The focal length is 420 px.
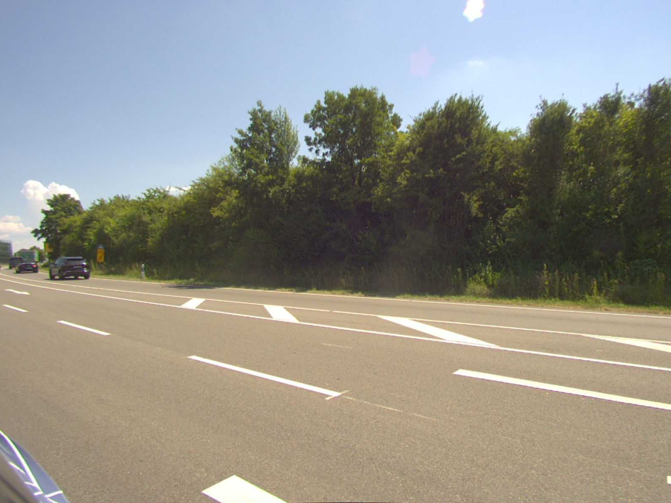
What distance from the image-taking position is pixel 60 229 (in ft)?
209

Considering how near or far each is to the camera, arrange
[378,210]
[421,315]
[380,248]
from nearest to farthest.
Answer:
[421,315] < [380,248] < [378,210]

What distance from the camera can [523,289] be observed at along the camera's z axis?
14.5 m

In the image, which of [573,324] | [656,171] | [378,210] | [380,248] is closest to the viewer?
[573,324]

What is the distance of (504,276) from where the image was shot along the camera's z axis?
15.5 metres

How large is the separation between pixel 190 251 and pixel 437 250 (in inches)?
830

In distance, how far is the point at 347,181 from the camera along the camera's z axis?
2161cm

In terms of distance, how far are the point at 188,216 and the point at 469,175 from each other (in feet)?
80.8

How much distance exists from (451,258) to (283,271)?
31.5ft

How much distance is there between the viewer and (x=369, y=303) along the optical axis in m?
13.6

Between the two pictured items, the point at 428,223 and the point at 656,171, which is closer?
the point at 656,171

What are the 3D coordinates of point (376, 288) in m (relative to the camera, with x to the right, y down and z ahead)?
(1.77, 1.53, 17.97)

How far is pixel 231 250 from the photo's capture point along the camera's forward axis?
2807 centimetres

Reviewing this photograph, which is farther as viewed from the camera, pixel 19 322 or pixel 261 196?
pixel 261 196

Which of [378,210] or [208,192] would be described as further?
[208,192]

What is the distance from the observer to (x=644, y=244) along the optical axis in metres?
13.4

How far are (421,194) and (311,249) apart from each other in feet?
24.9

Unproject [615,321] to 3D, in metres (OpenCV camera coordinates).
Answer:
(6.15, 1.49, 8.96)

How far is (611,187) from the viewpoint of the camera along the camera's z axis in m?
14.3

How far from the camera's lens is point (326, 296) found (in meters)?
16.3

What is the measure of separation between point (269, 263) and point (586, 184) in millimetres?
16492

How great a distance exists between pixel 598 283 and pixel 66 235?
7906cm

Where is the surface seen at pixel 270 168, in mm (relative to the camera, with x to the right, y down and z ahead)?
(-3686, -4624, 24078)
